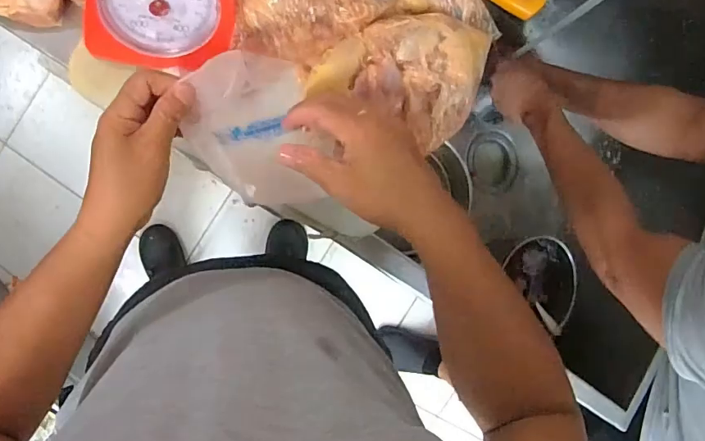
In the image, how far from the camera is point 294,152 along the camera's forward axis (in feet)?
1.19

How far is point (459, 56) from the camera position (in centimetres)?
44.0

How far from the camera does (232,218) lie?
1.33 meters

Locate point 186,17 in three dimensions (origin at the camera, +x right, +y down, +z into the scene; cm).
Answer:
(-13.7, -17.5, 39.2)

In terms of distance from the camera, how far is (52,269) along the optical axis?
0.969 feet

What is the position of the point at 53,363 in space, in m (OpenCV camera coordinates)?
(-0.205, 0.110, 0.305)

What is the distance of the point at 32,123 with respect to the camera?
1.13 m

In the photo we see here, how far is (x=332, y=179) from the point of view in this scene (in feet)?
1.18

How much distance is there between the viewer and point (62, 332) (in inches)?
11.87

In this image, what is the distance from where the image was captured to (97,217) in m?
0.31

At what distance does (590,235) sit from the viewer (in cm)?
55.3

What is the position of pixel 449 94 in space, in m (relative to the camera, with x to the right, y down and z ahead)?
(0.092, -0.110, 0.446)
